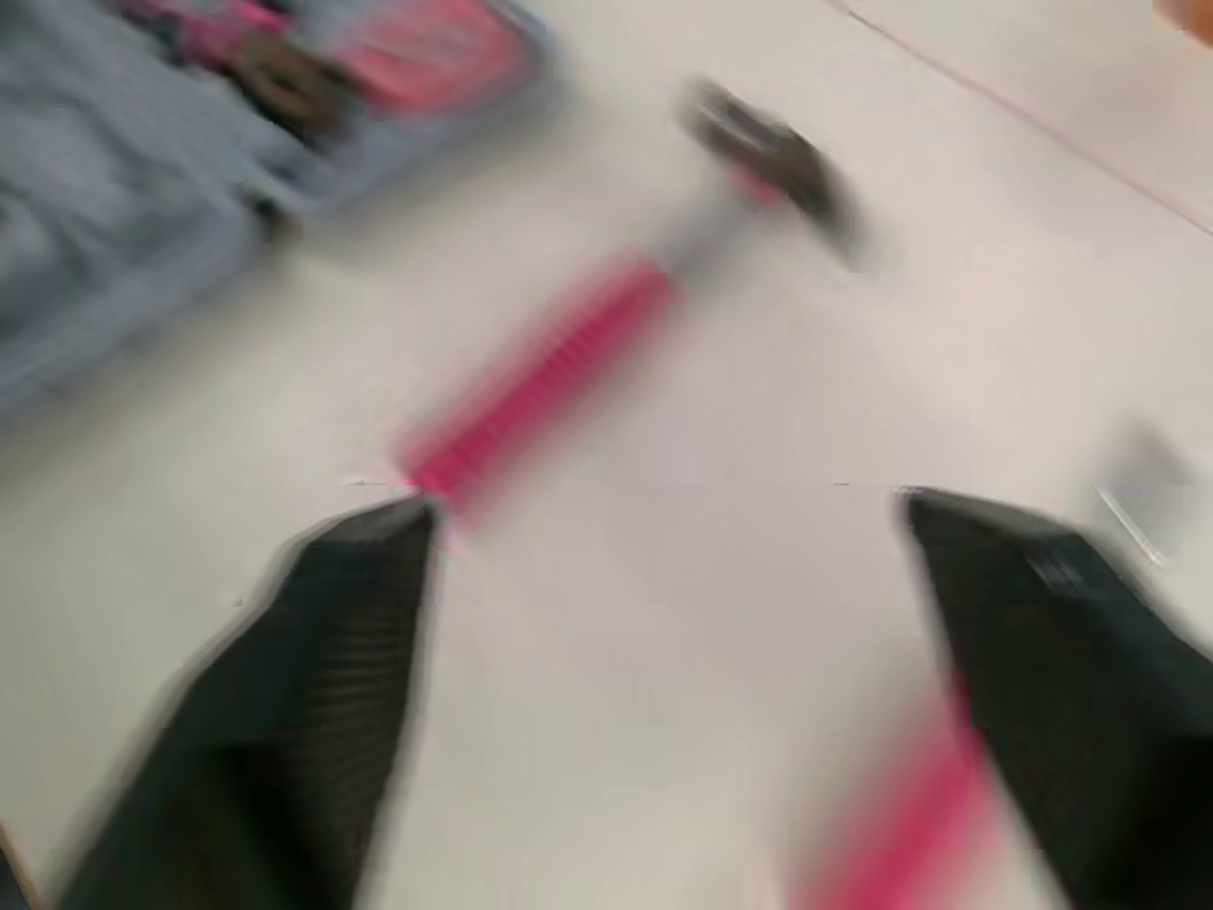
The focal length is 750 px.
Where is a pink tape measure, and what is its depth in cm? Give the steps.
Pixel: (423, 55)
Edges: (340, 55), (525, 55)
Size in pixels = 525 − 340 = 185 px
Actual size ≈ 6.8 cm
Distance from the camera = focal length × actual size ÷ size in pixels = 750 × 6.8 ÷ 185 = 27.6 cm
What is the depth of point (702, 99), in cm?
27.5
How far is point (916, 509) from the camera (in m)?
0.100
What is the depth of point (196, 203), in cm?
24.6
